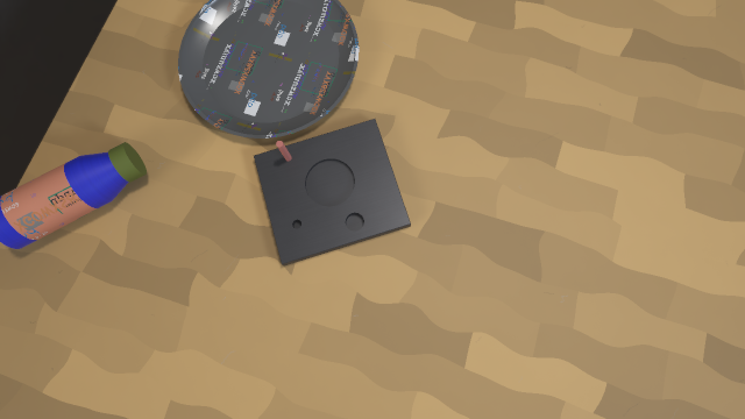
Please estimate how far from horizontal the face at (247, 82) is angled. 0°.
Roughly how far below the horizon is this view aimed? 75°.
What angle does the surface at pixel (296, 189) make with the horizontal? 0°.
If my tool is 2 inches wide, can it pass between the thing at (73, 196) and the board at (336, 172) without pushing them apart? Yes.
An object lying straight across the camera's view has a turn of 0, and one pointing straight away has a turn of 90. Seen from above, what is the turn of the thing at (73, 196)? 29°.
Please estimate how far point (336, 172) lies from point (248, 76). 5 inches.
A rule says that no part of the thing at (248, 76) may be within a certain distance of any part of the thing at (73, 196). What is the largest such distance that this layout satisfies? 2 inches.
